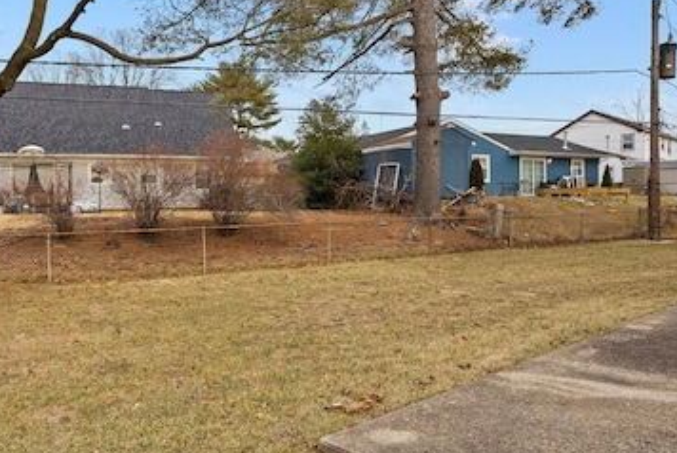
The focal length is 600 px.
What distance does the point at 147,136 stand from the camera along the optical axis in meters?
25.9

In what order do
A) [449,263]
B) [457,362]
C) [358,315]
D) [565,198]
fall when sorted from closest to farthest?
[457,362]
[358,315]
[449,263]
[565,198]

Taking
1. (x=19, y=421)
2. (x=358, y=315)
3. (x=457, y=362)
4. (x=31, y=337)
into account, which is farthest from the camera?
(x=358, y=315)

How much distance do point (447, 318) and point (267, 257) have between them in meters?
6.42

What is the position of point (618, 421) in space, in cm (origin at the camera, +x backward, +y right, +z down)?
(-365, 168, 118)

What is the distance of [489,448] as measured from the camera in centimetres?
325

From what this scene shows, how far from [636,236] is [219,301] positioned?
1444 cm

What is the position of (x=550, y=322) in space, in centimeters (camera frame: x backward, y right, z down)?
(-666, 233, 106)

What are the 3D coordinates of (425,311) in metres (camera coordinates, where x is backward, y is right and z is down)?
(-7.37, 1.05, 1.04)

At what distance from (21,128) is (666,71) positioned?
23.1 m

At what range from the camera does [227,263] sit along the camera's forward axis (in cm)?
1190

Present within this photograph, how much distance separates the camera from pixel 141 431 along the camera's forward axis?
11.8ft

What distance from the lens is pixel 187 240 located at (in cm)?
1363

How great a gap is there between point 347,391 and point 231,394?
840 millimetres

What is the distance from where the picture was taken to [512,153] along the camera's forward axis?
27600 millimetres

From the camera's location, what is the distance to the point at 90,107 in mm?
26279

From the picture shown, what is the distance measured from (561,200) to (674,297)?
16269 millimetres

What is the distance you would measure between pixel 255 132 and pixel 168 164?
81.0ft

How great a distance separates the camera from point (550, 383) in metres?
4.45

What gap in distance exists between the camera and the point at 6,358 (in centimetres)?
523

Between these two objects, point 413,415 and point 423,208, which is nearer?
point 413,415

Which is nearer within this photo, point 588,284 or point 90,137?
point 588,284

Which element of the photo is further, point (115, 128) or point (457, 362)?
point (115, 128)
